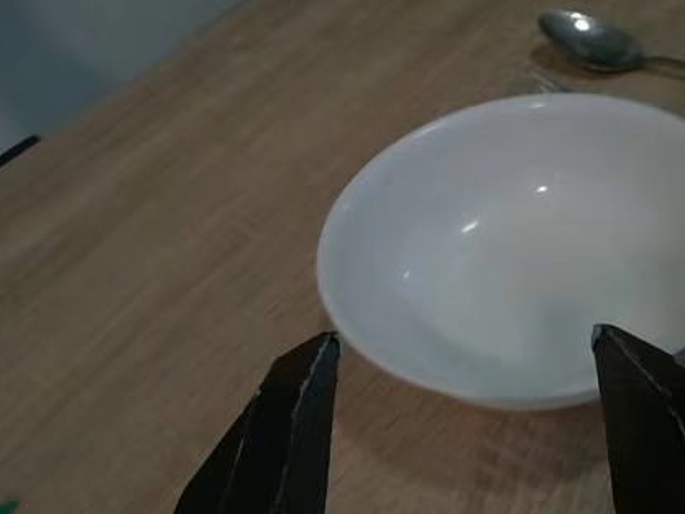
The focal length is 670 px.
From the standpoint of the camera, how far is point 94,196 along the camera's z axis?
1.366 ft

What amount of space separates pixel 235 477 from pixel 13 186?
1.421ft

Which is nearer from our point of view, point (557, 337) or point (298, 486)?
point (298, 486)

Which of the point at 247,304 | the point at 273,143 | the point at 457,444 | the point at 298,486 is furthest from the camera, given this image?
the point at 273,143

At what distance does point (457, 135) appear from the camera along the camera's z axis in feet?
0.965

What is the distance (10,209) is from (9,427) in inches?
7.06

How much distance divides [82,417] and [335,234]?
0.134m

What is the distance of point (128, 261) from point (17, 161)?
0.173 m

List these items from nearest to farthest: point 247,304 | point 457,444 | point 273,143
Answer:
point 457,444 → point 247,304 → point 273,143

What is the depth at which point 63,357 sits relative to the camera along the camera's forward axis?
32.2cm

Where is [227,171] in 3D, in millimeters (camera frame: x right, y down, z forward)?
(-66, -49, 393)

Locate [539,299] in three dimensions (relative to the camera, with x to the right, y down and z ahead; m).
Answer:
(0.077, 0.017, 0.255)

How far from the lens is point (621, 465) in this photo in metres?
0.089

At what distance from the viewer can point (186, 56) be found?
51.6 centimetres

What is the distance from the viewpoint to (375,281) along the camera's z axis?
0.267 m

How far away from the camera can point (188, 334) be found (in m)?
0.307

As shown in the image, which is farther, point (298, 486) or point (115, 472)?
point (115, 472)

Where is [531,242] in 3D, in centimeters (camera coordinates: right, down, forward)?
(7.9, -0.6, 27.4)

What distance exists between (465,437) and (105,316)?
0.192 m

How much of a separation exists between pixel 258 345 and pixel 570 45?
0.232 m

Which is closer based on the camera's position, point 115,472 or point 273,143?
point 115,472

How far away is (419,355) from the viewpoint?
232mm

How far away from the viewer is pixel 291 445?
7.9 cm
